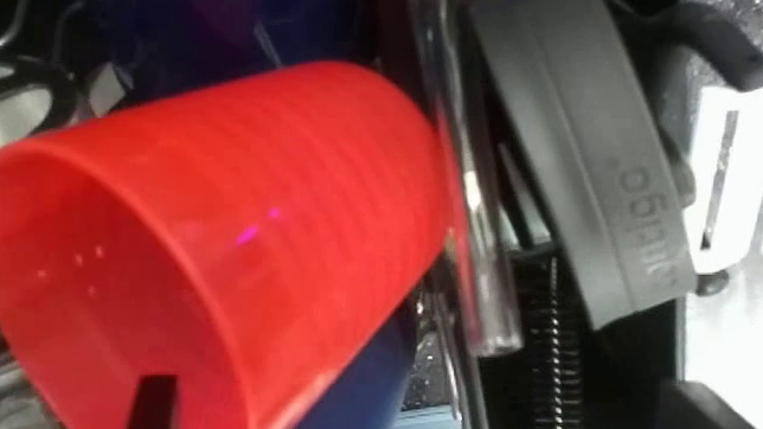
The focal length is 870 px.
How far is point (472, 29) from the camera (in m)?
0.174
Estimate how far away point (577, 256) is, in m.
0.174
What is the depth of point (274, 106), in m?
0.172
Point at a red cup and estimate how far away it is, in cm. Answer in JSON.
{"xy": [211, 229], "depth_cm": 14.3}
